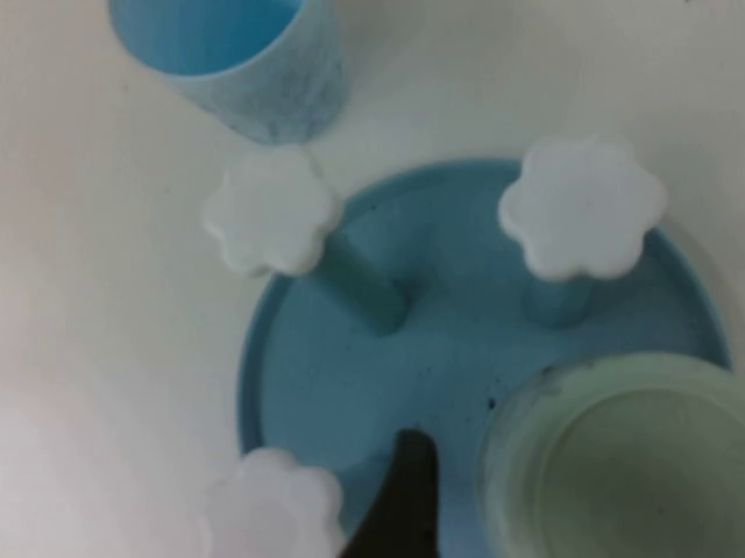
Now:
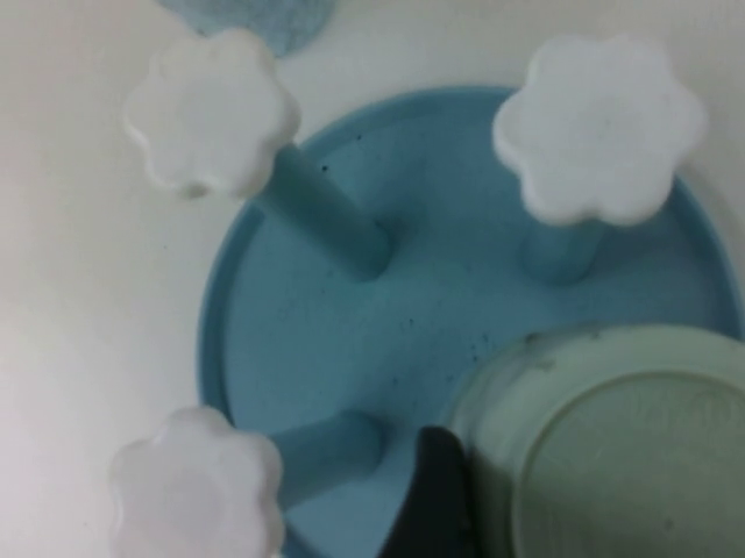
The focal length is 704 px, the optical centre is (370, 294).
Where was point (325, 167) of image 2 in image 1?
[346, 237]
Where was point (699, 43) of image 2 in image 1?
[668, 111]
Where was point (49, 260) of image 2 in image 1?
[100, 332]
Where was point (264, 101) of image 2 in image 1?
[315, 199]
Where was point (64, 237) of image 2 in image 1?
[113, 310]
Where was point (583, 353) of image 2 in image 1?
[581, 386]
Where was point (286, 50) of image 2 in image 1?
[307, 137]
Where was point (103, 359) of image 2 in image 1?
[151, 419]
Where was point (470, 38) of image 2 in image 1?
[467, 118]
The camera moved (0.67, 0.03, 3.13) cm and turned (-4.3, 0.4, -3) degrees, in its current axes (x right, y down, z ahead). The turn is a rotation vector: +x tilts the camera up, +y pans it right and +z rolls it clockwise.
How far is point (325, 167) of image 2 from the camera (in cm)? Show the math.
Match in image 1: (346, 237)
Lens distortion: small
With the camera's turn undone = (346, 237) rotated by (4.3, -0.4, 3) degrees = (345, 182)
Disparity in x = 345 − 325 = 20 px
Pixels from centre = 345 − 370 = -25 px
Depth = (focal length × move right − pixels from centre × move ahead) ÷ disparity = (704 × 0.67 − (-25) × 3.13) ÷ 20 = (471.68 − (-78.25)) ÷ 20 = 549.93 ÷ 20 = 27.5 cm
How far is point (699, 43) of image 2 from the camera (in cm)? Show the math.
Match in image 1: (668, 111)
Lens distortion: small
With the camera's turn undone = (668, 111) rotated by (4.3, -0.4, 3) degrees = (679, 70)
Disparity in y = 70 − 43 = 27 px
Pixels from centre = 70 − 294 = -224 px
Depth = (focal length × move down − pixels from centre × move ahead) ÷ disparity = (704 × 0.03 − (-224) × 3.13) ÷ 27 = (21.12 − (-701.12)) ÷ 27 = 722.24 ÷ 27 = 26.7 cm
